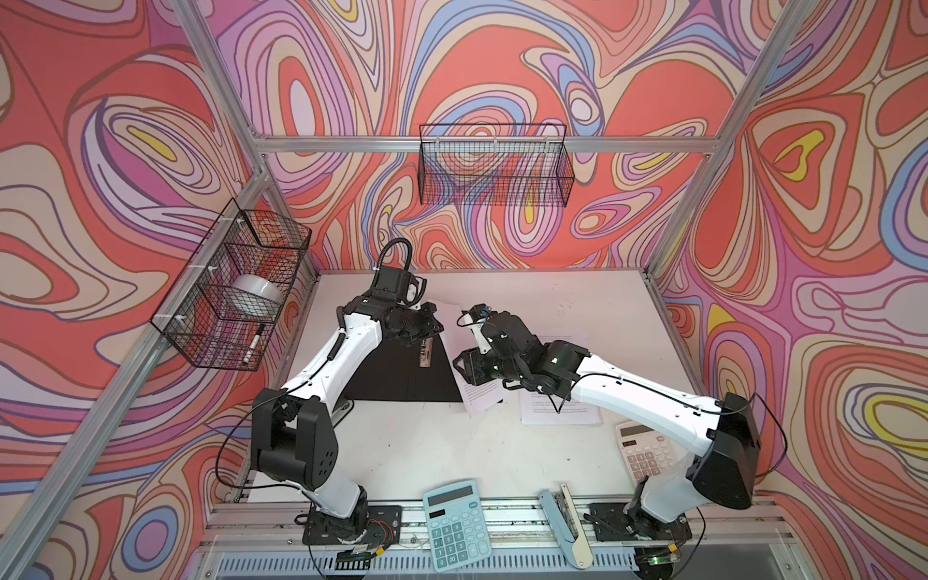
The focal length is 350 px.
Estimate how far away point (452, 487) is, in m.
0.76
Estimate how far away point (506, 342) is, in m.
0.57
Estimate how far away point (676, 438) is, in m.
0.46
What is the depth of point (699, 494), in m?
0.48
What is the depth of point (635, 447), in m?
0.83
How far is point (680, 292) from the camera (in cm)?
112.2
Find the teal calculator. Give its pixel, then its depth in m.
(456, 521), 0.733 m
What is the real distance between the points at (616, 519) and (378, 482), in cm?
53.9
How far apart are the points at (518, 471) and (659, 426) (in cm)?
43.9
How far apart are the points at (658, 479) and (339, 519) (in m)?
0.57
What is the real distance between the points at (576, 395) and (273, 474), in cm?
42.8
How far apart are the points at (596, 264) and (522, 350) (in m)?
0.83
